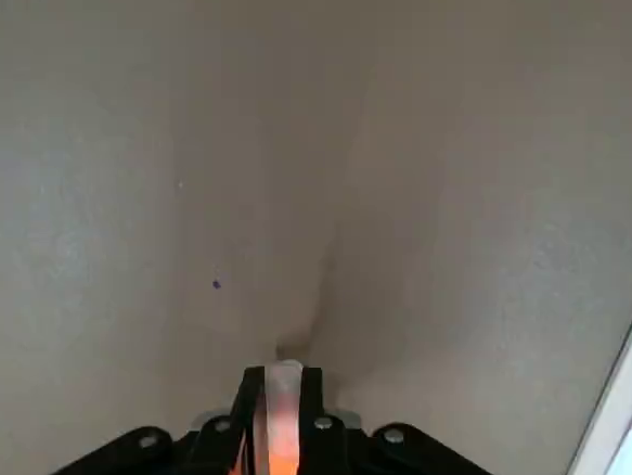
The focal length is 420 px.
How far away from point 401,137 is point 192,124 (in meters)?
0.069

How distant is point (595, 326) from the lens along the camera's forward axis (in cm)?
14.9

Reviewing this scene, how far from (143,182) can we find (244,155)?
0.037 meters

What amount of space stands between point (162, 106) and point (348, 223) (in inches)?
2.88

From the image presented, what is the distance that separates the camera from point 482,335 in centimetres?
15.3

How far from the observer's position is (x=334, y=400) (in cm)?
16.4

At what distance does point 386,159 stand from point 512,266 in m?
0.057

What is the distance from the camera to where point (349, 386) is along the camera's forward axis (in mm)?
162

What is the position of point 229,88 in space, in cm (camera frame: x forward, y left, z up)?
(13.5, 2.8, 4.8)

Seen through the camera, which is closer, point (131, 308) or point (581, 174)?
point (581, 174)

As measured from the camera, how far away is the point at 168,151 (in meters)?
0.141

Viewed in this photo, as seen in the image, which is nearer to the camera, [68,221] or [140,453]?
[140,453]

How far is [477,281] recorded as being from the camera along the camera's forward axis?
14.7 centimetres

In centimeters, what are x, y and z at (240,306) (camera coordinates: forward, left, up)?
(15.5, 2.8, -2.6)

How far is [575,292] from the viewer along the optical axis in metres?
0.146

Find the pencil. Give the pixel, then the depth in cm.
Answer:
(281,438), 15.8 cm

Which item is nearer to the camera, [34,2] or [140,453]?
[140,453]

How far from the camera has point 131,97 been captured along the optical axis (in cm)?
13.7
